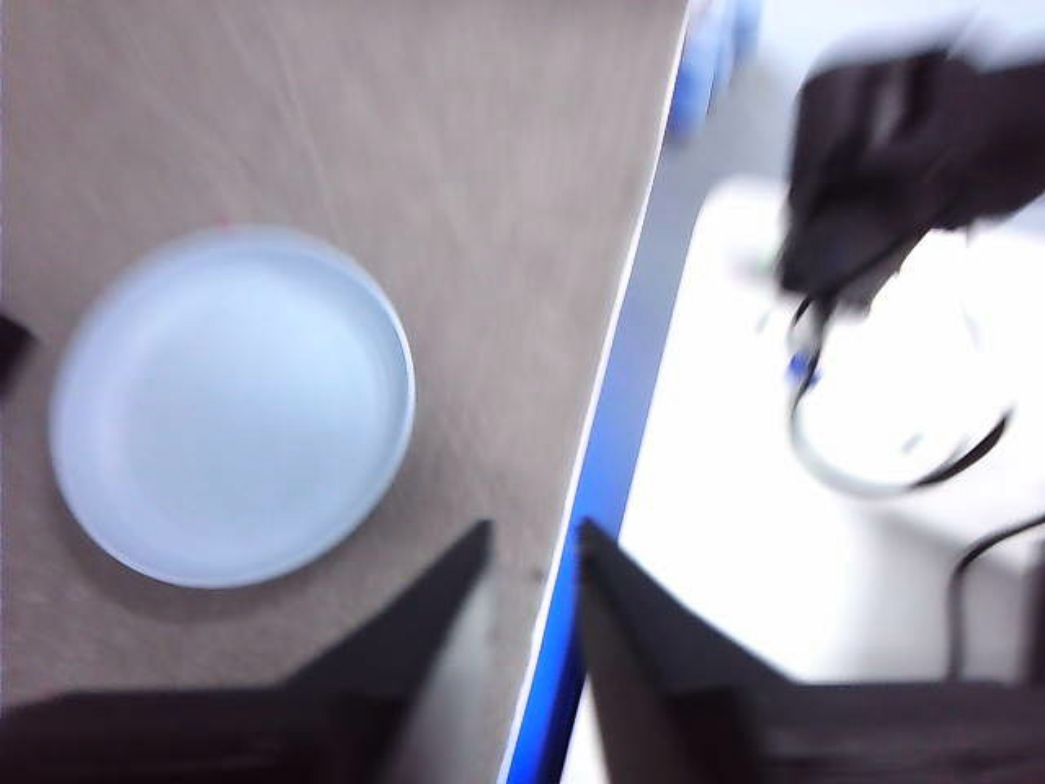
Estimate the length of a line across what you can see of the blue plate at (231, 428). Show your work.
True size ≈ 20.2 cm
Opposite edges: (97, 545), (367, 274)
Apparent size = sqrt((367 - 97)^2 + (545 - 274)^2) = 383 px
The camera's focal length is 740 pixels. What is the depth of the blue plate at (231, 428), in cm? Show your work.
Depth = focal length * true size / apparent size = 740 * 20.2 / 383 = 39.0 cm
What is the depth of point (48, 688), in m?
0.39
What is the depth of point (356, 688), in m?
0.08
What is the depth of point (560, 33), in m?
0.51
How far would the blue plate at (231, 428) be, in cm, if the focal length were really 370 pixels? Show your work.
Depth = focal length * true size / apparent size = 370 * 20.2 / 383 = 19.5 cm
